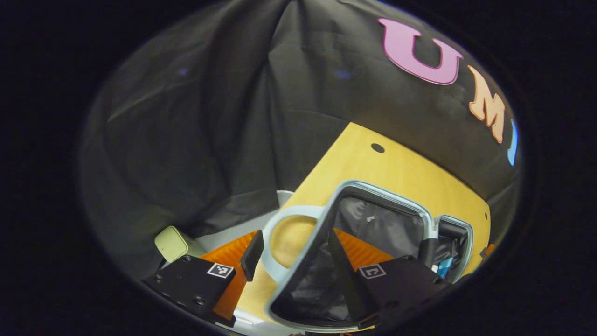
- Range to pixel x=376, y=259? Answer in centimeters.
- Roughly 7 cm.
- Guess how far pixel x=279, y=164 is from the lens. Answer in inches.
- Pixel x=279, y=164 sits about 33 in away.
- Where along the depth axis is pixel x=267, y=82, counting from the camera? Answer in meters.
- 0.50 m.
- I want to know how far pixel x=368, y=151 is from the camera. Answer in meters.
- 0.44 m, roughly.
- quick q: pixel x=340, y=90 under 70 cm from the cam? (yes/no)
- Yes
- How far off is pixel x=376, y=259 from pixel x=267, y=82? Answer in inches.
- I get 26 in.
